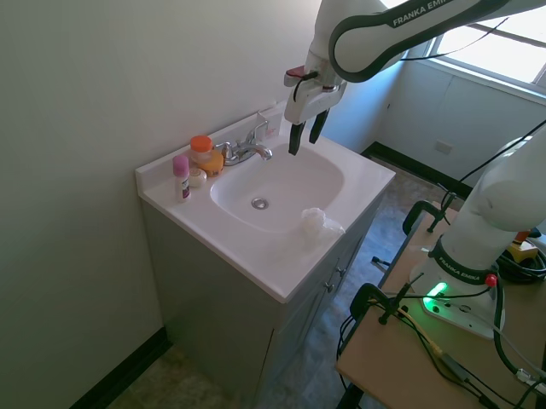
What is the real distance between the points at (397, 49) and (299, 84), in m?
0.192
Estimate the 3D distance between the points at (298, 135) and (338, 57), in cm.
22.3
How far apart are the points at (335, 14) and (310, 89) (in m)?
0.135
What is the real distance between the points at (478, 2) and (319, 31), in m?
0.268
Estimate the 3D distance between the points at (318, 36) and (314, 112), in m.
0.148
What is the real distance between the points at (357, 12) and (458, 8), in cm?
18.9
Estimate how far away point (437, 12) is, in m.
0.472
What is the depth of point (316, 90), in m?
0.683
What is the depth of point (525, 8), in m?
0.470
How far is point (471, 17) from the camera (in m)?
0.462
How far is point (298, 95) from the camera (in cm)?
66.1
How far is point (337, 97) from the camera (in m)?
0.788
